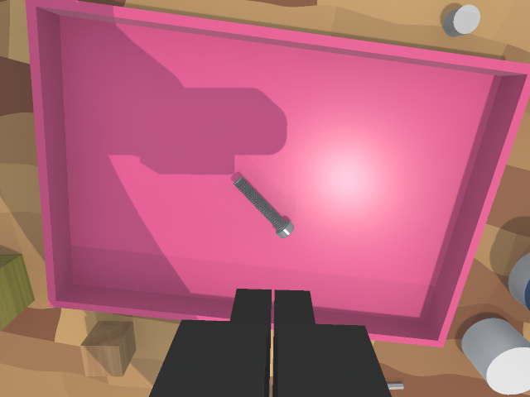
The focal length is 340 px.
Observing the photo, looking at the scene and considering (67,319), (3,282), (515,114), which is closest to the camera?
(515,114)

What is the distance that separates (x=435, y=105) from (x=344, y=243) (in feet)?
0.343

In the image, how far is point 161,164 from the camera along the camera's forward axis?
0.709 ft

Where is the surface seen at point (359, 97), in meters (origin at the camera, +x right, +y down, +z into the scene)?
(0.058, -0.061, 0.204)

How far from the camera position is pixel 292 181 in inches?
8.65

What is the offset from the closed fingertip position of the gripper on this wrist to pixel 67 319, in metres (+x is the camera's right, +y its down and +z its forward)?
(-0.152, 0.053, 0.144)

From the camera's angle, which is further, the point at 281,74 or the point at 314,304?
the point at 314,304

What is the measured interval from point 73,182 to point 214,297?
0.406ft

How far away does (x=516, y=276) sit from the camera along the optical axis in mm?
238

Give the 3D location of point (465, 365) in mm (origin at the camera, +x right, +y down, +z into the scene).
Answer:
(160, 133, 268)

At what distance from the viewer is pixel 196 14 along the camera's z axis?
0.634 feet

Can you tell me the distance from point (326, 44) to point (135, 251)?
18.0cm

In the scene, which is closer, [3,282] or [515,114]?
[515,114]

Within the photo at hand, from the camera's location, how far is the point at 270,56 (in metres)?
0.197

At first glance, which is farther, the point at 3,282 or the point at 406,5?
the point at 3,282

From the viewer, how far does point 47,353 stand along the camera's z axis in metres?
0.264

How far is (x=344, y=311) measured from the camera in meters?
0.250

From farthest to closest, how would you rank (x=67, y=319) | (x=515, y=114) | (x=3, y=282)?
(x=67, y=319) → (x=3, y=282) → (x=515, y=114)

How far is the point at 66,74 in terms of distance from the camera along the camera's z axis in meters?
0.200

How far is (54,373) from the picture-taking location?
0.270m

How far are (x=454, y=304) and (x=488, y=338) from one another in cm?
4.8

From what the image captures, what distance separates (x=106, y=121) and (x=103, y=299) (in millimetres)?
120

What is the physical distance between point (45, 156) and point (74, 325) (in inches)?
5.41

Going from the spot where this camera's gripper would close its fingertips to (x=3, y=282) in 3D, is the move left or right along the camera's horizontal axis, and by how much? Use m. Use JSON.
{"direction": "left", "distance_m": 0.174}

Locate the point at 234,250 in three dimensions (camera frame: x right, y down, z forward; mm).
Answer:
(-22, 36, 234)

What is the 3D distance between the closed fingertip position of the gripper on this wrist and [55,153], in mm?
171

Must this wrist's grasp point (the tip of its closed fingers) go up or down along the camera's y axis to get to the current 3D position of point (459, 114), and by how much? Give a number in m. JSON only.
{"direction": "up", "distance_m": 0.091}
